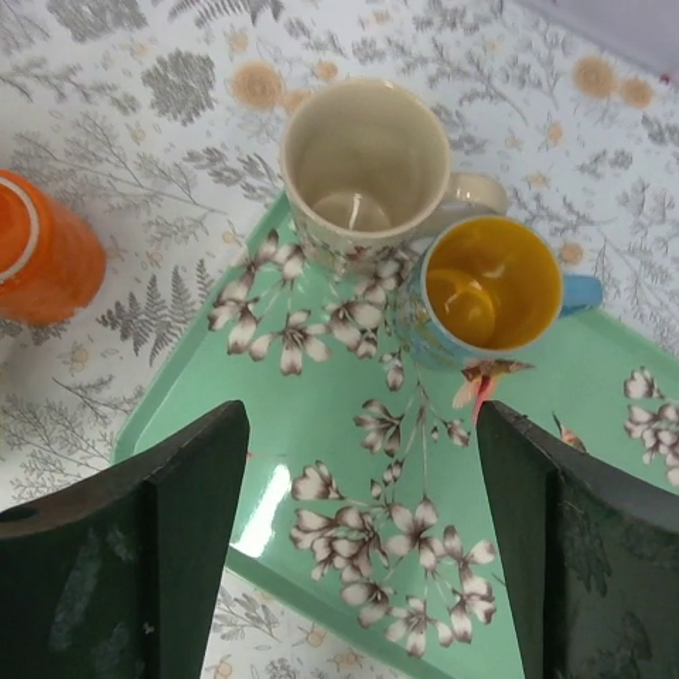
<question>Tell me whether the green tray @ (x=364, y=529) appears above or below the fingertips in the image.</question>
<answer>Below.</answer>
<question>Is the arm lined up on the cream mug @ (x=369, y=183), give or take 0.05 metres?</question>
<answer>No.</answer>
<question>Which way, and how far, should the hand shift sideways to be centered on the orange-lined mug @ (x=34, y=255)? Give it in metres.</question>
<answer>0.194 left</answer>
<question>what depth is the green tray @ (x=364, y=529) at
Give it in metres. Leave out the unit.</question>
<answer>0.409</answer>
